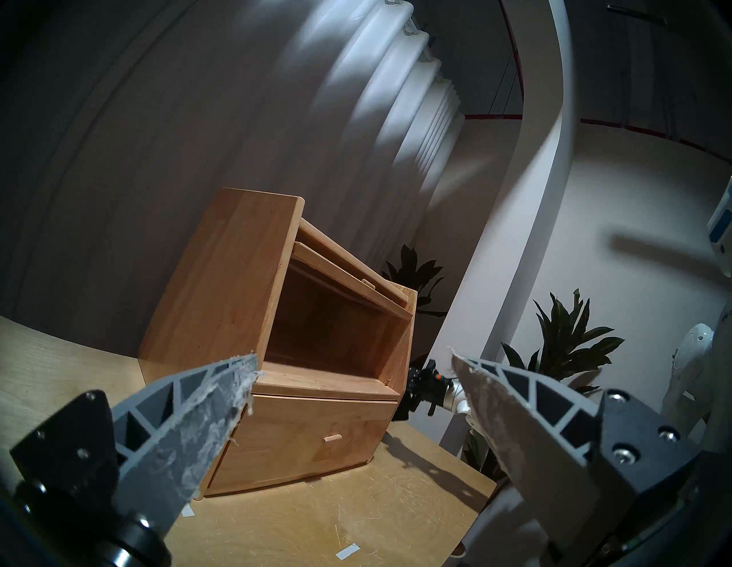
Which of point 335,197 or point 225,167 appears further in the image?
point 335,197

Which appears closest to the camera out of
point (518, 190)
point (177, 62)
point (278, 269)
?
point (278, 269)

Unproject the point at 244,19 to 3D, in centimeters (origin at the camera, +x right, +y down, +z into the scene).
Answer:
(-44.7, -100.9, 86.5)

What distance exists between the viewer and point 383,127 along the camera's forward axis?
1638 millimetres

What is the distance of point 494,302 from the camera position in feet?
3.840

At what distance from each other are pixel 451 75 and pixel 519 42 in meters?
2.450

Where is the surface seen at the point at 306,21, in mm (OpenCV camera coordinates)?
(-239, -1160, 1050)

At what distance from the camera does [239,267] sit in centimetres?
37.6

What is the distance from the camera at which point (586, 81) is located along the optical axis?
6.124 ft

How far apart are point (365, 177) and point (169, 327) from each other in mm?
1388

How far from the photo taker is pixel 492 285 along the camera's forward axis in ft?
3.938

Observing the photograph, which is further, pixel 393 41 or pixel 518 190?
pixel 393 41

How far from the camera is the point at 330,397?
1.375 ft

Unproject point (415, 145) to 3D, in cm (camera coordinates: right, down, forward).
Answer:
(37.2, -92.6, 183.2)

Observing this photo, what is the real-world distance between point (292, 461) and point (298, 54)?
1453mm

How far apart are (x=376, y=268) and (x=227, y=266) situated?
1.488 m

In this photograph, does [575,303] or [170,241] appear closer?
[170,241]

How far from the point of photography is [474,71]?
117.02 inches

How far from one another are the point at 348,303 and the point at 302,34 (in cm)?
120.7

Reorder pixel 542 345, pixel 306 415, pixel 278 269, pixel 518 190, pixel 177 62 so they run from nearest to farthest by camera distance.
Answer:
pixel 278 269, pixel 306 415, pixel 177 62, pixel 518 190, pixel 542 345

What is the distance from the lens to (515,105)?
269.5 centimetres

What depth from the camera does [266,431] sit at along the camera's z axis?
34.6 centimetres

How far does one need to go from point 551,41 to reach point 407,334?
1498mm
